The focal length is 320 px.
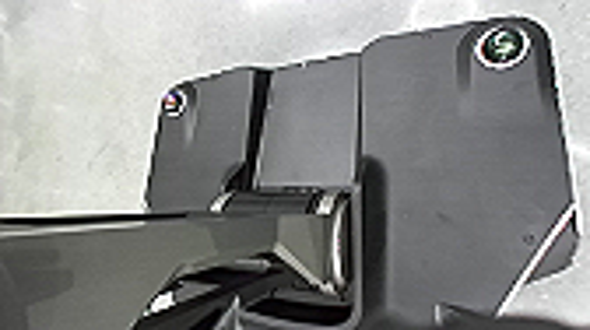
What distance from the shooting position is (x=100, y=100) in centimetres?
118.6

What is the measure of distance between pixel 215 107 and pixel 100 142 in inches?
31.55

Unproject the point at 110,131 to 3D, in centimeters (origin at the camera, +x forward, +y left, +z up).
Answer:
(113.8, 65.9, 12.0)

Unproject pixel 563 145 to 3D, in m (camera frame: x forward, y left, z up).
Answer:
(0.348, -0.297, 0.021)

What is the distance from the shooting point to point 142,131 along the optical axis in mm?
1069

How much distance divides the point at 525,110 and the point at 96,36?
1.431 meters

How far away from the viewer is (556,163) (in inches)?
13.66

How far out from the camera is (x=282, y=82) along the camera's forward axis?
59.1 cm

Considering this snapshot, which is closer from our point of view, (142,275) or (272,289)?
(142,275)

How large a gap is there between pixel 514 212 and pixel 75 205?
134.8 cm

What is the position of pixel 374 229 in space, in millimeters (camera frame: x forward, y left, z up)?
(401, -101, -82)

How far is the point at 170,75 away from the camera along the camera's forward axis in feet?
3.406

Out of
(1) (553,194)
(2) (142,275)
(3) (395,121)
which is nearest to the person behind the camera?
(2) (142,275)

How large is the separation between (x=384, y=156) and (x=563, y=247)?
21.8 cm

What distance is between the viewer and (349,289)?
40.8 centimetres

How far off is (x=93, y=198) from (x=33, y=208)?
386mm

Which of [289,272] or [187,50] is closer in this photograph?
[289,272]

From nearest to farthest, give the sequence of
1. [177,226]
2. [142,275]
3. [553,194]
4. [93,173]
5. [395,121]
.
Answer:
[142,275]
[177,226]
[553,194]
[395,121]
[93,173]

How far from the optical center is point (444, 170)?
0.390 metres

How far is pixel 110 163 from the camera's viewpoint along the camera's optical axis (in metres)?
1.119

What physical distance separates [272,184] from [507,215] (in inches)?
13.00

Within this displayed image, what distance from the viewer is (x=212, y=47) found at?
0.969 metres

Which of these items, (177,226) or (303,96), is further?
(303,96)
